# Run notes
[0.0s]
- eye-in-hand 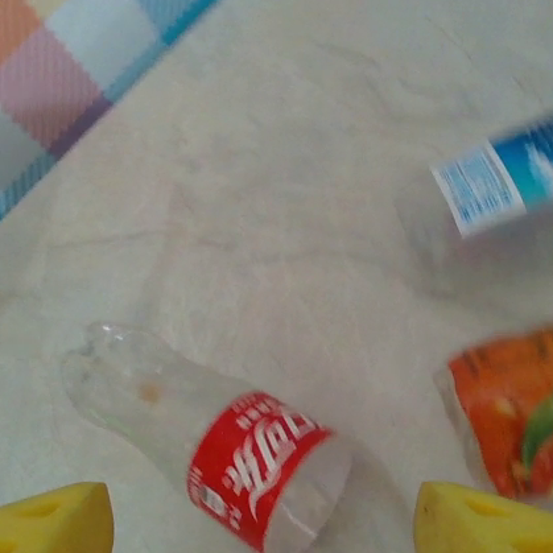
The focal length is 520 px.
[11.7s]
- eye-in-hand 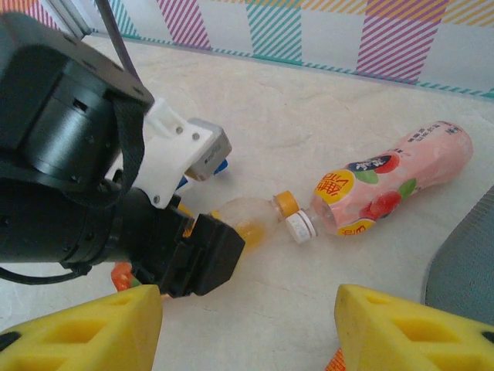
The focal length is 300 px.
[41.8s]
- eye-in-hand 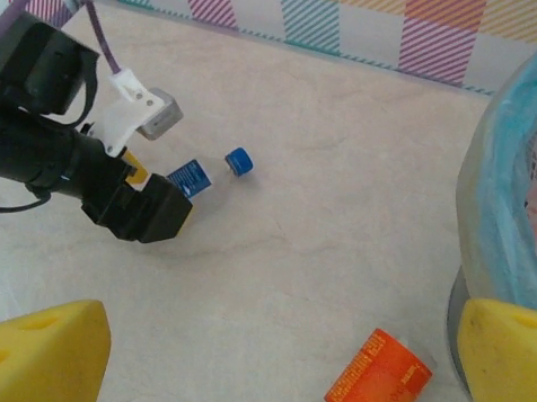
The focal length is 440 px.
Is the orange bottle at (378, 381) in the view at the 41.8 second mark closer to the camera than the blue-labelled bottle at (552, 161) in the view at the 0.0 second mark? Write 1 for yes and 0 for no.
0
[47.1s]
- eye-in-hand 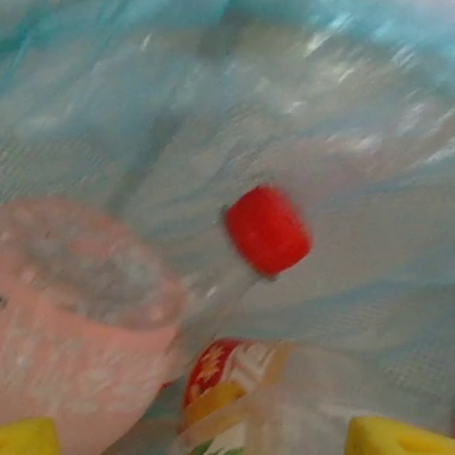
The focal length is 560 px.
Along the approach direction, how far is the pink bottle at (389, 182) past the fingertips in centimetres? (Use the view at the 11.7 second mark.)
19.9
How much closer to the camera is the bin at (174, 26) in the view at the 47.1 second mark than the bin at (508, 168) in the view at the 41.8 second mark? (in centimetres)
8.3
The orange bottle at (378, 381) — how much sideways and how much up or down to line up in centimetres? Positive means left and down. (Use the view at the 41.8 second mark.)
[-7.9, 24.5]
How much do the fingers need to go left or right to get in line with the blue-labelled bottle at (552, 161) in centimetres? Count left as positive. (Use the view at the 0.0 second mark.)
-12.4
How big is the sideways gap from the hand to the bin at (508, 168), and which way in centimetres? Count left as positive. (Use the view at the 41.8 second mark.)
-9.9
